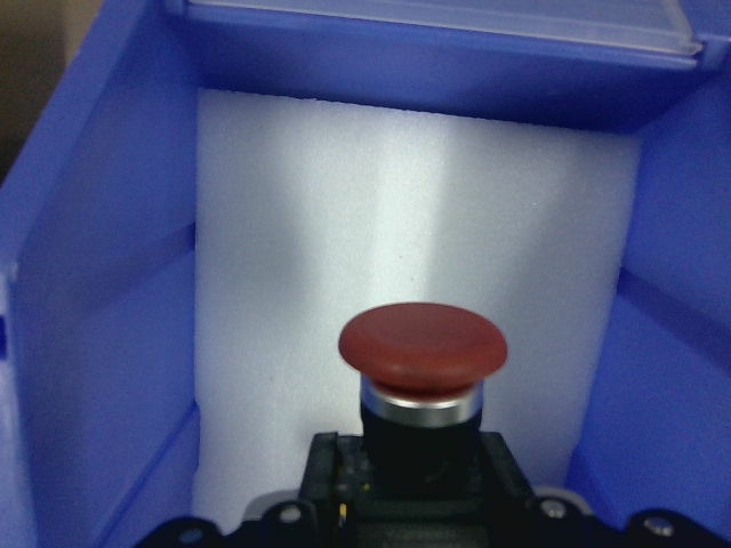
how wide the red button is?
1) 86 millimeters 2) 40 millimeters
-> 2
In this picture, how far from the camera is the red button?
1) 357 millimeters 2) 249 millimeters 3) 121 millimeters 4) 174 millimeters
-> 3
